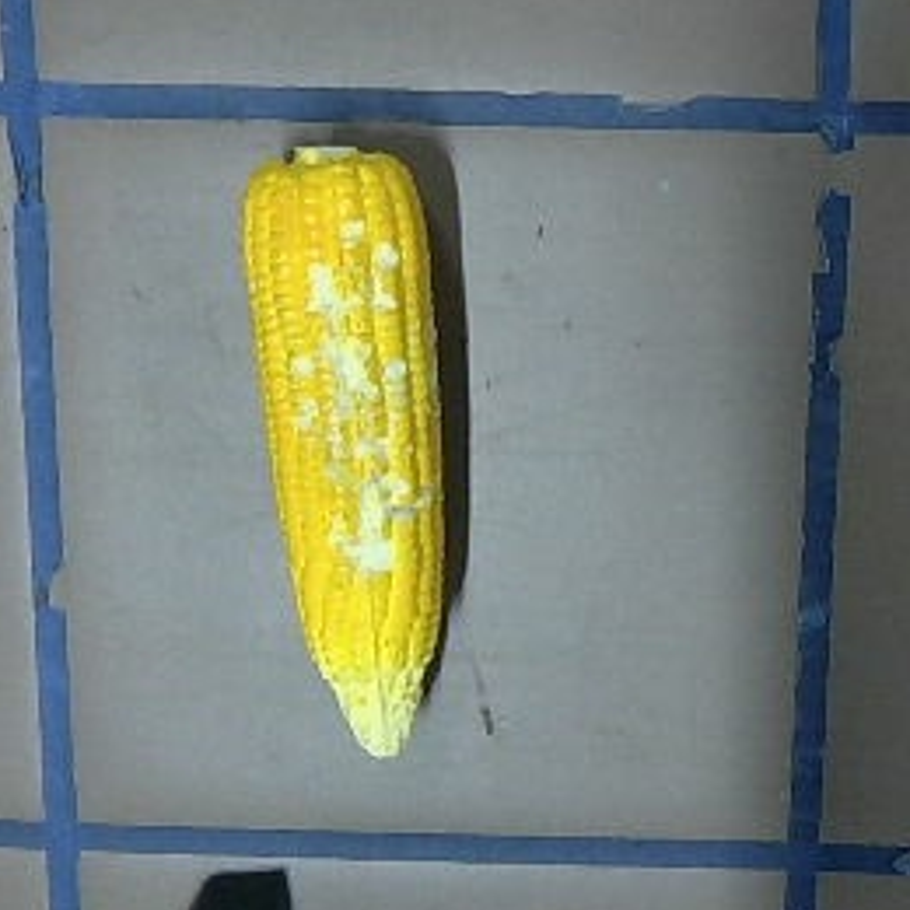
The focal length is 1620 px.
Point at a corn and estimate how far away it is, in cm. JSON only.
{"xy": [334, 218], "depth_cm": 43.6}
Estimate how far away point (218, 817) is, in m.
0.52
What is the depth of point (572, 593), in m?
0.51
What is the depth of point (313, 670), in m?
0.51
